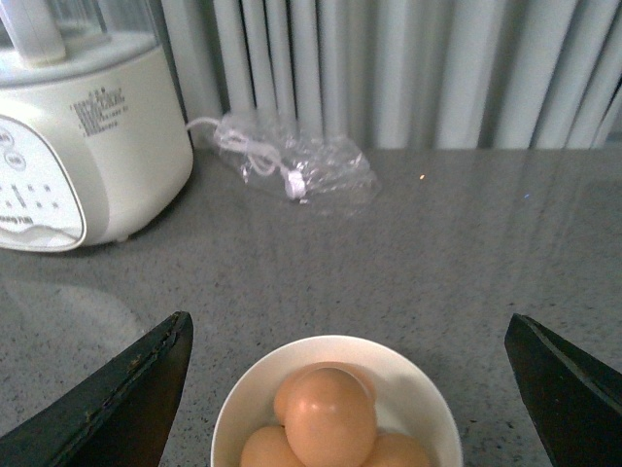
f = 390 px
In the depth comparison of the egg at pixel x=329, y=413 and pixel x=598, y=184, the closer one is the egg at pixel x=329, y=413.
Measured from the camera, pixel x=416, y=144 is 0.578 m away.
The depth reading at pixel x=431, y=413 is 0.197 m.
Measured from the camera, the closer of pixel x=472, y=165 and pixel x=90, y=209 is pixel x=90, y=209.
